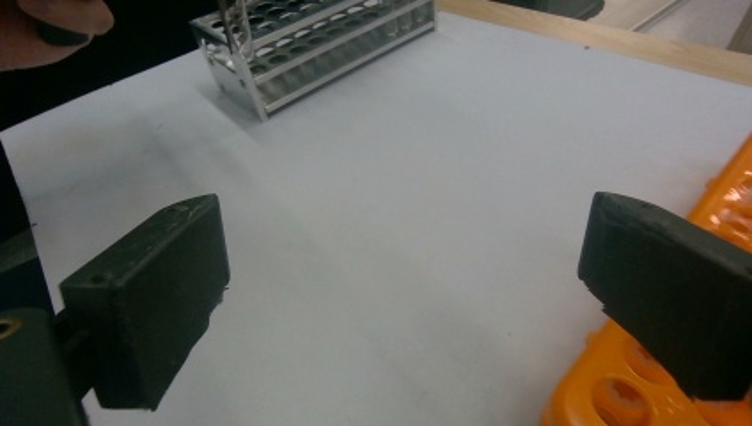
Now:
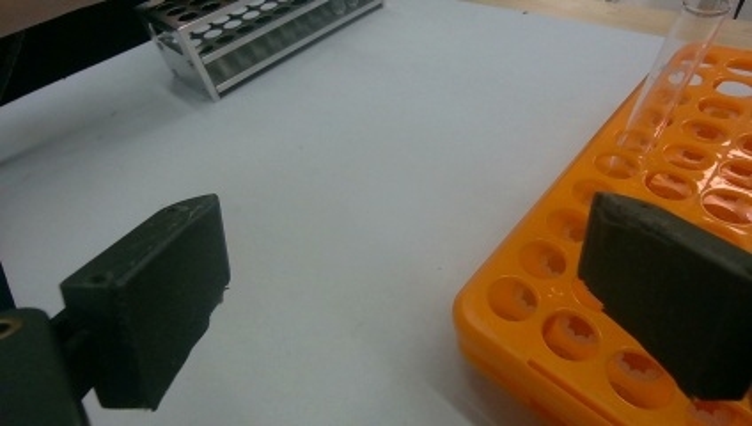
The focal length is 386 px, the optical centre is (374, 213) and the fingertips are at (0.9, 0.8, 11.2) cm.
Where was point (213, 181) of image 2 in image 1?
[261, 212]
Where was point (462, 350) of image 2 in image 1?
out of view
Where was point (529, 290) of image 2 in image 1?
[641, 396]
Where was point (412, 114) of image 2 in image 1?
[471, 154]
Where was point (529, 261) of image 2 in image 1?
[635, 359]
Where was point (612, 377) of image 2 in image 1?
out of view
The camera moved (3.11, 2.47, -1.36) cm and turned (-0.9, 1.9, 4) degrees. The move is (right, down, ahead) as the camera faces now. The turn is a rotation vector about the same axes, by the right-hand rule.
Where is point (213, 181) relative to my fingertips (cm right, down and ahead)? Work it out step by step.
Match in image 1: (261, 212)
Lens distortion: small
With the camera's turn undone = (261, 212) rotated by (0.9, -1.9, -4) degrees = (247, 214)
Shift in x = 247 − 213 = 34 px
Pixels from centre = 247 − 374 = -127 px
Depth = (focal length × move right − pixels from centre × move ahead) ÷ shift = (386 × 3.11 − (-127) × (-1.36)) ÷ 34 = (1200.46 − 172.72) ÷ 34 = 1027.74 ÷ 34 = 30.2 cm
Right of the camera = (x − centre x) × depth ÷ focal length = (213 − 374) × 30.2 ÷ 386 = -12.6 cm
Down from the camera = (y − centre y) × depth ÷ focal length = (181 − 213) × 30.2 ÷ 386 = -2.5 cm
From the fingertips = (right, down, depth) − fingertips = (-12.6, -2.5, 30.2) − (0.9, 0.8, 11.2) = (-13.5, -3.3, 19.0) cm
Between the fingers? no
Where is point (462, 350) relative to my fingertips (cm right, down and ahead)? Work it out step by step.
Match in image 1: out of view, so can't triangulate
Depth ≈ 16.4 cm
Right of the camera = (x − centre x) × depth ÷ focal length = (462 − 374) × 16.4 ÷ 386 = 3.7 cm
Down from the camera = (y − centre y) × depth ÷ focal length = (350 − 213) × 16.4 ÷ 386 = 5.8 cm
From the fingertips = (right, down, depth) − fingertips = (3.7, 5.8, 16.4) − (0.9, 0.8, 11.2) = (2.8, 5.0, 5.2) cm
Between the fingers? no
